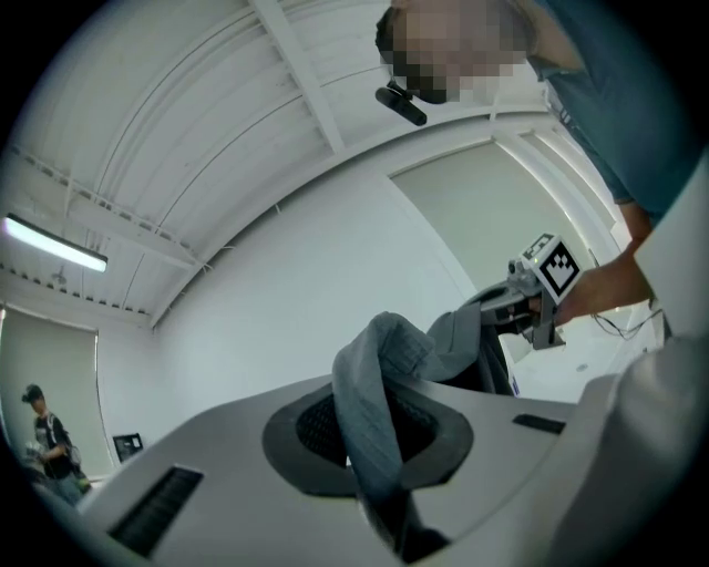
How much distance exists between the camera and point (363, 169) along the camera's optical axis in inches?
45.28

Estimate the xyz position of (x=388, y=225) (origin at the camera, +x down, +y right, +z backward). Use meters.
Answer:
(-0.362, 0.191, -0.985)

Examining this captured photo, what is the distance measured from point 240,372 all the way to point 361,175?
5.831ft

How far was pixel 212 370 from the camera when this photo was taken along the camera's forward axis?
1.13 m

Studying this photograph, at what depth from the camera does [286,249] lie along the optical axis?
1159 millimetres

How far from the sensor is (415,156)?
3.521 ft

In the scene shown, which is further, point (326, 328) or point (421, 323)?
point (326, 328)

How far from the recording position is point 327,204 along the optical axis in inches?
45.18

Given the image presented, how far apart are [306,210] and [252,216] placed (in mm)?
471

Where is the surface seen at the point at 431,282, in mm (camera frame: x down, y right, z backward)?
(-6, 392, -838)

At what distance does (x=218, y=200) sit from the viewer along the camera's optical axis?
1.06 meters

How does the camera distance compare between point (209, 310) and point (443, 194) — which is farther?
point (209, 310)

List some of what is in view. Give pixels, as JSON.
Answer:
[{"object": "cloth", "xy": [371, 388]}]

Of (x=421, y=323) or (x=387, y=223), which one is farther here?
(x=387, y=223)

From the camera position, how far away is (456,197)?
968 millimetres

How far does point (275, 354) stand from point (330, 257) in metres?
0.75

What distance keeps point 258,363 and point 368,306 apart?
895mm

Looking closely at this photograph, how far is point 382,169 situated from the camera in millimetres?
1110
